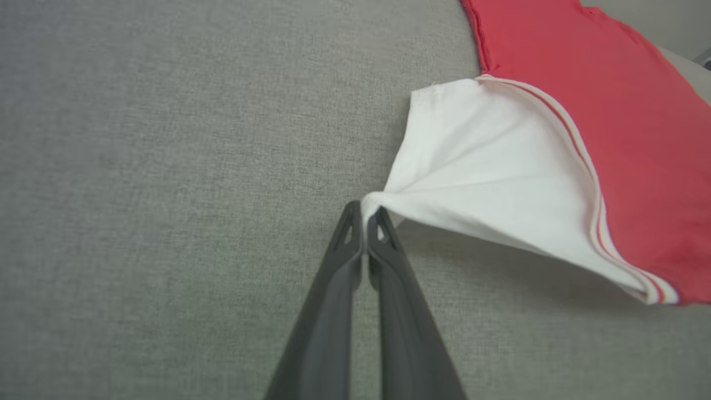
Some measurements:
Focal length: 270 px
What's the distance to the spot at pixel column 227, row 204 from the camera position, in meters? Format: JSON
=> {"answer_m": 0.127}
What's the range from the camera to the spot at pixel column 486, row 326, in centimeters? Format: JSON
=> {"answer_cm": 13.5}
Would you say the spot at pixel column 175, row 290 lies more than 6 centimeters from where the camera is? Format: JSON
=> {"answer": true}
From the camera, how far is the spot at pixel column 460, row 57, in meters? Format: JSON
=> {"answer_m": 0.205}
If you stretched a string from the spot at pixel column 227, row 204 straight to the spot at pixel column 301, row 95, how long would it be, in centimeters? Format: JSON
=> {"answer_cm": 7.6}
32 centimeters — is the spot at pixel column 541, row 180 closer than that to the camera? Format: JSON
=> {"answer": true}
